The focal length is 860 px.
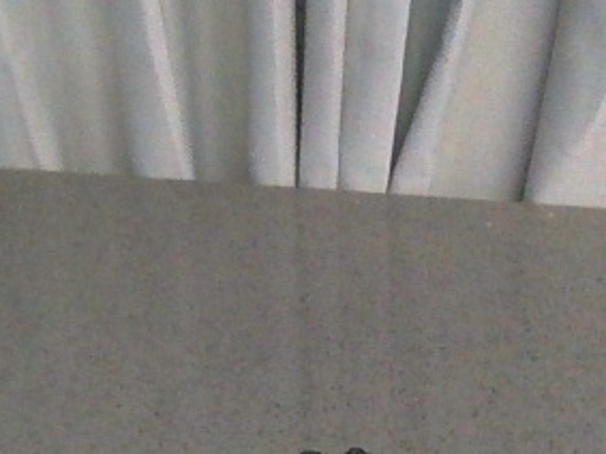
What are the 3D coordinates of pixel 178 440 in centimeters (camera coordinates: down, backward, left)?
(11.0, -43.1, 6.4)

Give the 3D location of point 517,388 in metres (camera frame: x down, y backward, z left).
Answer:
(0.088, -0.465, -0.116)

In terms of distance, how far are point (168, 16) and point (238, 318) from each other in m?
0.253

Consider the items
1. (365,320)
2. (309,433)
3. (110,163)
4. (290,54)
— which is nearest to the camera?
(309,433)

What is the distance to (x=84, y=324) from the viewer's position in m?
0.523

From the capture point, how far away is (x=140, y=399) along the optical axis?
0.459m

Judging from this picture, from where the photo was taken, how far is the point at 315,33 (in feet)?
2.019

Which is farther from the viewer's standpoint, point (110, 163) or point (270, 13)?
point (110, 163)

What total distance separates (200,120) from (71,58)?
115mm

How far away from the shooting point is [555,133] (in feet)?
2.043

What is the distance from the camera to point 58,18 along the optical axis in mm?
678

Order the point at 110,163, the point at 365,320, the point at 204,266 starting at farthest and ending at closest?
1. the point at 110,163
2. the point at 204,266
3. the point at 365,320

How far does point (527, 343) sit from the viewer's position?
0.502m

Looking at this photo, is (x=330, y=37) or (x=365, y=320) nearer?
(x=365, y=320)

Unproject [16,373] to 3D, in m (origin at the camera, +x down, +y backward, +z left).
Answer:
(0.084, -0.479, 0.165)

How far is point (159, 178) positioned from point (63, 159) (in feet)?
0.318

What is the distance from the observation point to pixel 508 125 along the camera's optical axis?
2.142 feet

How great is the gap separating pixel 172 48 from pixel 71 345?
0.264 meters

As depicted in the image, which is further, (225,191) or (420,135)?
(225,191)

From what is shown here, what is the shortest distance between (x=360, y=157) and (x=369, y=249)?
93 mm

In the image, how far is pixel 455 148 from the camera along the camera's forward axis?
0.657m

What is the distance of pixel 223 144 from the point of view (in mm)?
708
